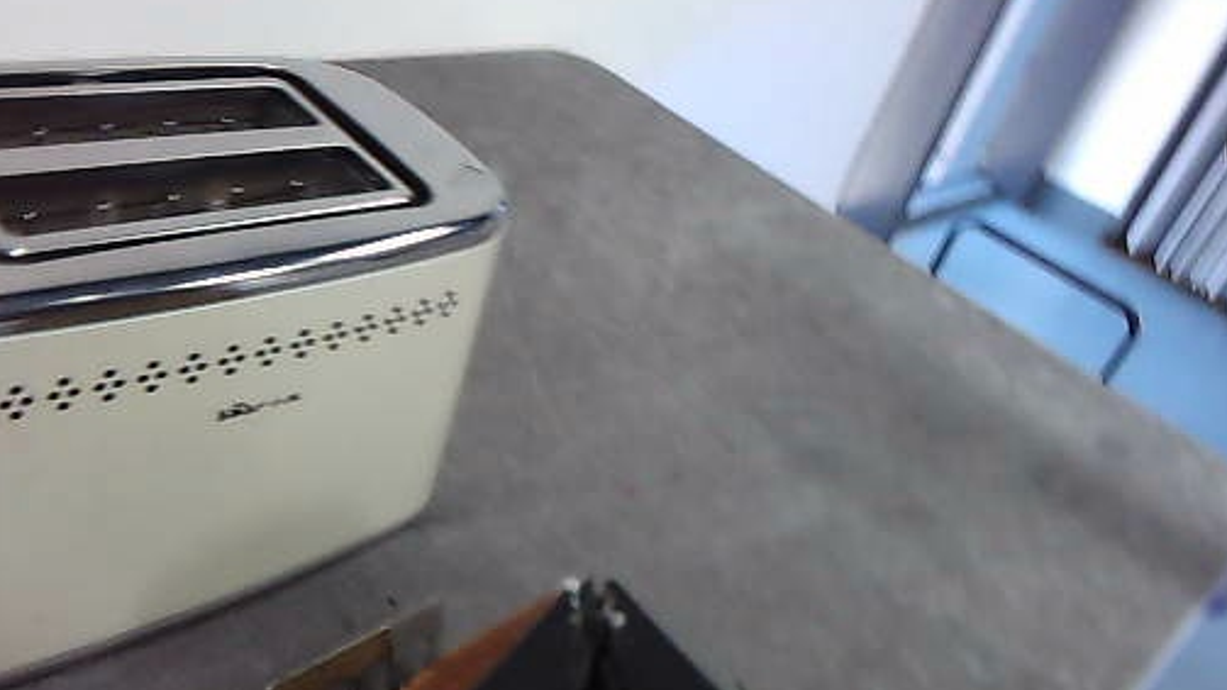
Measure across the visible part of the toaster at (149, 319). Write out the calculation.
Real size ~ 22.3 cm
Opposite edges: (145, 61), (154, 624)
Apparent size = sqrt((154 - 145)**2 + (624 - 61)**2) = 563 px
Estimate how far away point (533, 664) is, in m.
0.108
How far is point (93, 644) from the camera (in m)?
0.418
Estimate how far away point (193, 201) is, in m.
0.388
